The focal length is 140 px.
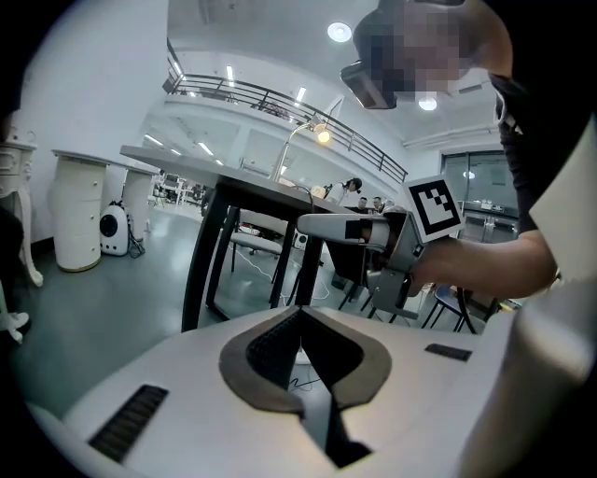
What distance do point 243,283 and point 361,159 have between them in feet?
14.453

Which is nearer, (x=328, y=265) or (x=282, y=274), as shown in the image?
(x=282, y=274)

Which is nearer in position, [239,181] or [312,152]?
[239,181]

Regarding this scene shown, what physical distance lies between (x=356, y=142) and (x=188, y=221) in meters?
4.908

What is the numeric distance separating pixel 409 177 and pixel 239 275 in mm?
5955

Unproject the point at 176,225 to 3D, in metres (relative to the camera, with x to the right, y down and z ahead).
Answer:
(-2.193, -0.245, 2.082)

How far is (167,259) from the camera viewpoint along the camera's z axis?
107.3cm

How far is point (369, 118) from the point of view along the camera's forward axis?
3501 mm

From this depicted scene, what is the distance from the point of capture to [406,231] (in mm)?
127

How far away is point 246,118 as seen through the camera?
247.4 cm

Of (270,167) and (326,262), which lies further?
(270,167)

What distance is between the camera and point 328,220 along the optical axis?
6.62 inches

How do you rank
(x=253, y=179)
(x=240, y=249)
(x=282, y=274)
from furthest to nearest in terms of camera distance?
(x=240, y=249)
(x=282, y=274)
(x=253, y=179)

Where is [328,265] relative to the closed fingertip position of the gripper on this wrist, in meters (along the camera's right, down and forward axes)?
(0.596, 0.475, 2.624)

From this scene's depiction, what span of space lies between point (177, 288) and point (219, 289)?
0.317 m

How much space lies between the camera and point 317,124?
0.525m

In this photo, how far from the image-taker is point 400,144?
3.980m

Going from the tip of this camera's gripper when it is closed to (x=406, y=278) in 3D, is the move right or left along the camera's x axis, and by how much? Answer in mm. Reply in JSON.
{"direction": "right", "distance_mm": 125}

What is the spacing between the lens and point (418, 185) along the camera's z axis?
126 millimetres

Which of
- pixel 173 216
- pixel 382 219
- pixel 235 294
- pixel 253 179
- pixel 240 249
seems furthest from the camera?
pixel 173 216

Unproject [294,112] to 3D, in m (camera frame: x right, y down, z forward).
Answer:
(-0.103, -3.250, 2.906)

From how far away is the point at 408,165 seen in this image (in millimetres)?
4156

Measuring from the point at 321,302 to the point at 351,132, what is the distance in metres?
4.392

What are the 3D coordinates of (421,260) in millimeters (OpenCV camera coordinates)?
(145, 26, 134)

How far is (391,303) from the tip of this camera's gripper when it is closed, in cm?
10.7

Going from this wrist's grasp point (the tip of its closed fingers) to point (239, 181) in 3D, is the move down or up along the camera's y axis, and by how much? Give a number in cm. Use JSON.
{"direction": "up", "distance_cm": 15.0}

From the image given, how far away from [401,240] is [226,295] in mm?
1141
